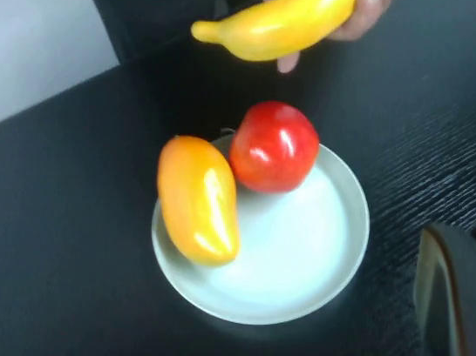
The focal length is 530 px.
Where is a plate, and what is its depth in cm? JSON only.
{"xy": [333, 261], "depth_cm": 43.8}
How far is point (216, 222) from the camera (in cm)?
41.9
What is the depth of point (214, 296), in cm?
42.6
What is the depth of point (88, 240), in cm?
47.2
